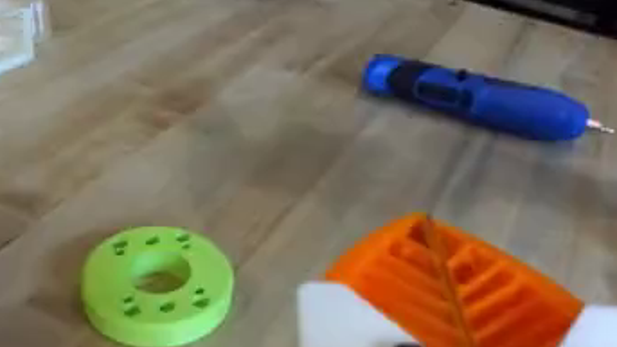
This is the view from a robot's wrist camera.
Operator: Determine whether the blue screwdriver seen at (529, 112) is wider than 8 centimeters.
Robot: no
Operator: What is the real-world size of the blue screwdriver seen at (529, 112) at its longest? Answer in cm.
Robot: 25.0 centimeters
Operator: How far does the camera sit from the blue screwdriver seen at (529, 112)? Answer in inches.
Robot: 23.2 inches
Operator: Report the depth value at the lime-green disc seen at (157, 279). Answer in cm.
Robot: 39.7 centimeters
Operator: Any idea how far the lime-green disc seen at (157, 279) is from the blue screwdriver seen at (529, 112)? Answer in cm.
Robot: 38.2 centimeters
